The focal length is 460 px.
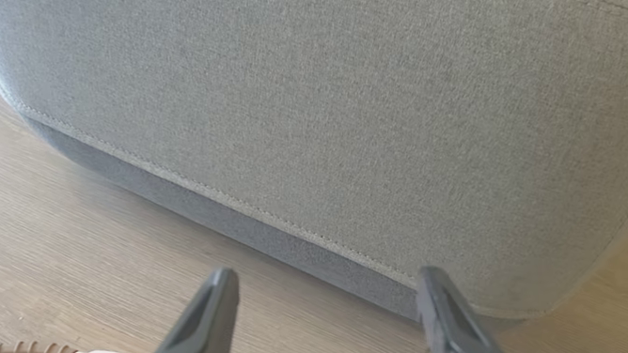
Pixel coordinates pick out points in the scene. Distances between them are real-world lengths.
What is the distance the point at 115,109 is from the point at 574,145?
0.34 meters

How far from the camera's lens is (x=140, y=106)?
380 millimetres

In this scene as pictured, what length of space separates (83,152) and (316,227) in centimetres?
25.2

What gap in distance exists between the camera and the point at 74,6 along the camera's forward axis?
35.5cm

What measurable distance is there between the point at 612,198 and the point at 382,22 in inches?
7.03

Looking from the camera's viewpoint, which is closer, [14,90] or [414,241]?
[414,241]

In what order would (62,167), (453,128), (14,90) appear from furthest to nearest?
1. (62,167)
2. (14,90)
3. (453,128)

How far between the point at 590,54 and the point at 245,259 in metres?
0.37

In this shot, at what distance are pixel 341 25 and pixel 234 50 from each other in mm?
78

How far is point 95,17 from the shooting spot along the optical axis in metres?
0.35

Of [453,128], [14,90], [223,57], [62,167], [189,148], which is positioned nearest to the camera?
[453,128]

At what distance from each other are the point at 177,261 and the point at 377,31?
323 mm

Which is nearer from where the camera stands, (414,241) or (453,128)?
(453,128)

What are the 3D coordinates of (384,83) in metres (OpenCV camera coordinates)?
(0.042, -0.056, 0.283)

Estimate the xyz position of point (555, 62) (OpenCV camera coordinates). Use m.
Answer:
(0.129, -0.061, 0.247)

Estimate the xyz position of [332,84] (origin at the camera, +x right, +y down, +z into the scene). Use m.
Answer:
(0.012, -0.058, 0.298)

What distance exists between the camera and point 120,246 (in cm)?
48.7

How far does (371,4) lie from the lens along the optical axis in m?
0.27

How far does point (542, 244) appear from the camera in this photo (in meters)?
0.30

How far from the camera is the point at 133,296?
1.452 feet

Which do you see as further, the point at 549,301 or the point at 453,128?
the point at 549,301

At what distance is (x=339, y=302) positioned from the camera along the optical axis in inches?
18.76

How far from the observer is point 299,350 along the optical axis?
1.401 ft
